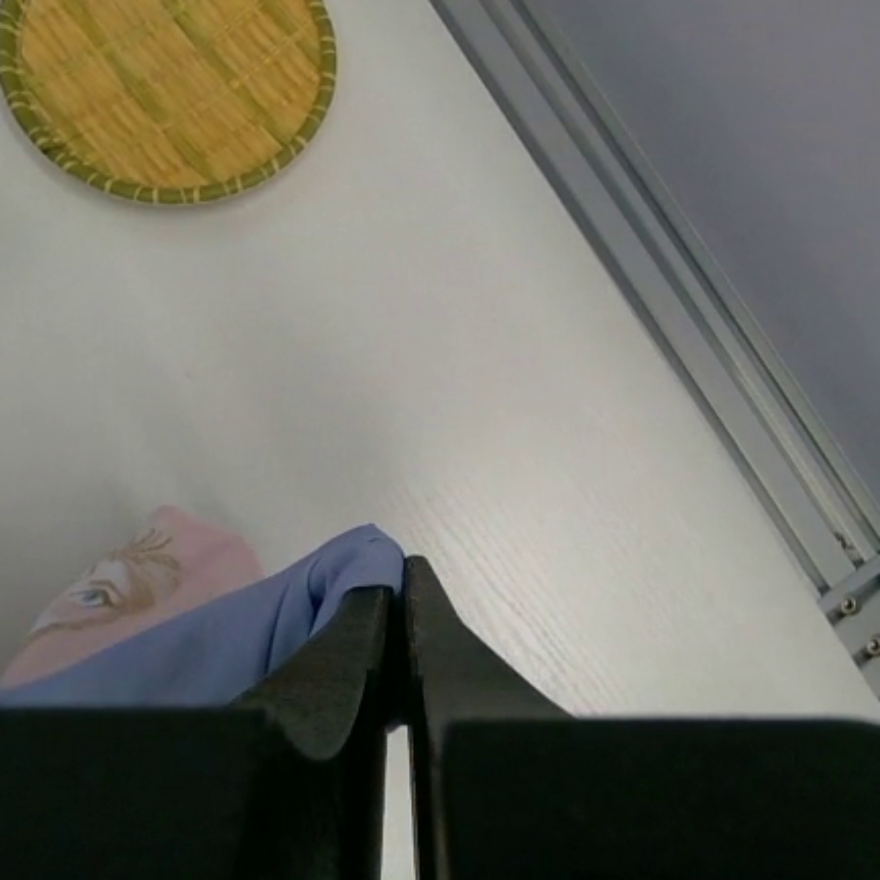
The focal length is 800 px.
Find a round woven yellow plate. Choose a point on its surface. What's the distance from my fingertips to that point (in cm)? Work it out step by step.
Where the fingertips would meet: pixel (395, 576), depth ≈ 14.9 cm
Round woven yellow plate: pixel (170, 98), depth ≈ 43.8 cm
Forward = object depth - fingertip depth = 43.8 - 14.9 = 28.9 cm
Right of the fingertips ≈ -13.0 cm
Down from the fingertips ≈ -22.9 cm
Straight-line distance = √(forward² + right² + down²) = √(28.9² + (-13.0)² + (-22.9)²) = 39.1 cm
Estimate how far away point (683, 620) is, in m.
0.45
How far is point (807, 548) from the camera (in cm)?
48.0
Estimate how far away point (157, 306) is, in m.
0.43
